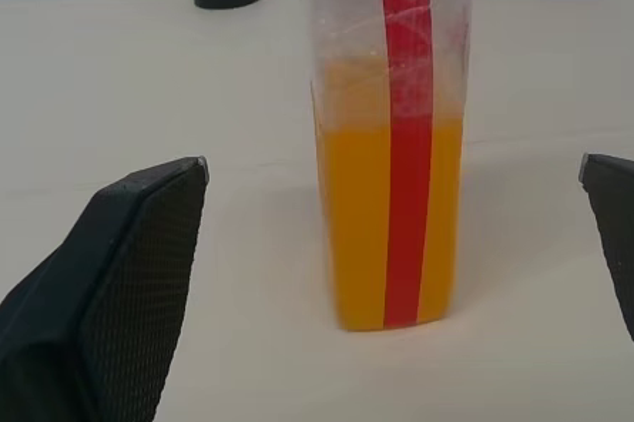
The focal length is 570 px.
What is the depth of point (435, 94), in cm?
15.1
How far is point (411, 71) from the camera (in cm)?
14.7
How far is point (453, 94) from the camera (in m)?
0.154
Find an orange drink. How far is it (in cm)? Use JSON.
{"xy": [383, 225], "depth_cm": 17.0}
